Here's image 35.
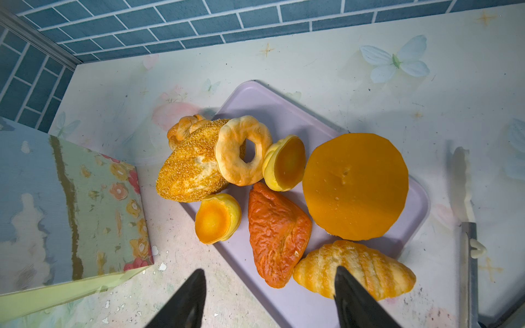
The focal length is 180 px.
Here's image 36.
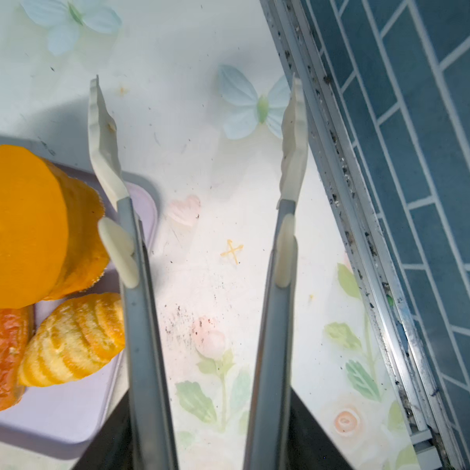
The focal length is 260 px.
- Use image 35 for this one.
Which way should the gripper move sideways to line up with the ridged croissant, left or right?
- Right.
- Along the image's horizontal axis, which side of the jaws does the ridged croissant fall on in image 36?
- Left.
